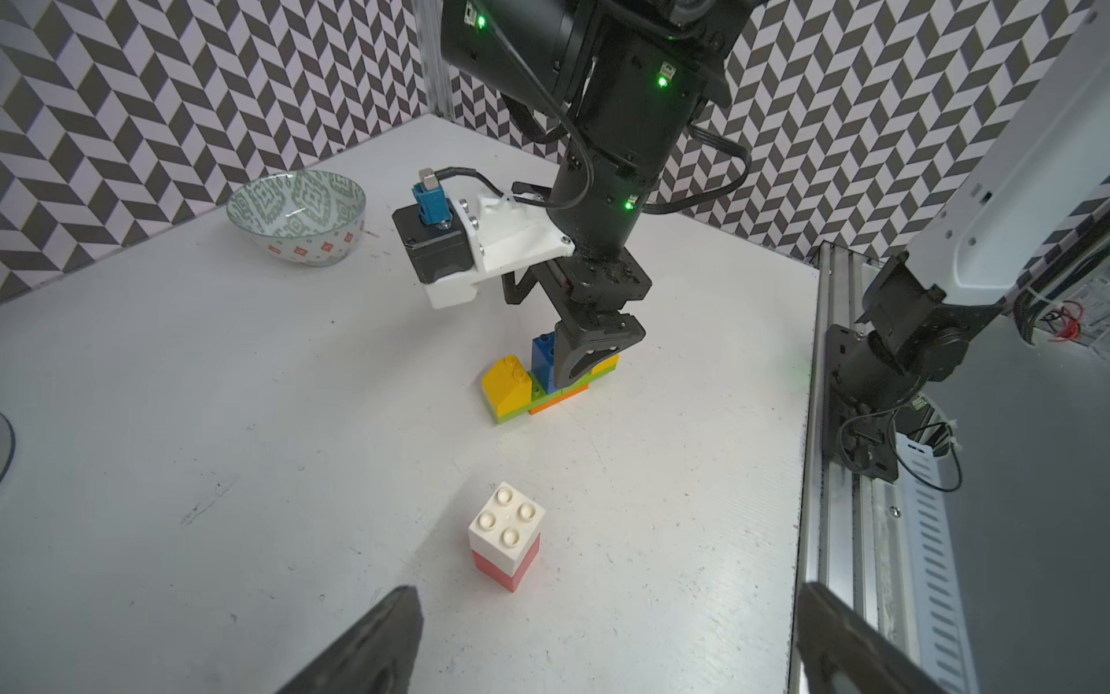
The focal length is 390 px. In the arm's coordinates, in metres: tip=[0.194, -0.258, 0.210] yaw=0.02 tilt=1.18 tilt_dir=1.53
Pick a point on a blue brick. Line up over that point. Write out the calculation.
Blue brick: at (541, 365)
Going straight down, the gripper lands at: (544, 669)
Error right in the image: about -0.015 m
Error up in the image: about 0.186 m
Image right, in the arm's axes = (cos(yaw), sin(yaw)) = (cos(0.02), sin(0.02)) = (1.000, 0.020)
Image up, in the arm's axes = (-sin(yaw), cos(yaw)) = (-0.020, 1.000)
Move = error right * image right + error up * image up = -0.015 * (1.000, 0.020) + 0.186 * (-0.020, 1.000) = (-0.019, 0.186) m
Target = tip + move = (0.194, -0.258) + (-0.019, 0.186) = (0.175, -0.072) m
Distance to move = sqrt((-0.019)^2 + 0.186^2) = 0.187 m
Lined up to begin with (within 0.02 m)? 0.187 >= 0.02, so no
